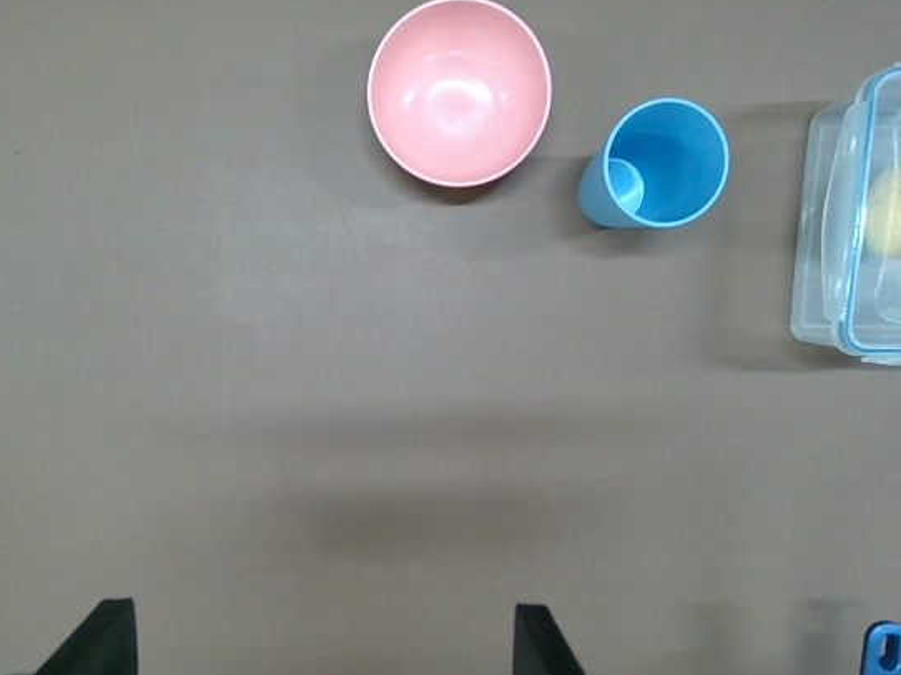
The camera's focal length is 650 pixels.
If the image were rotated 180 degrees, which side would the blue cup be on, left or right? left
Pushing it away from the image centre, which direction does the blue cup go: left or right? right
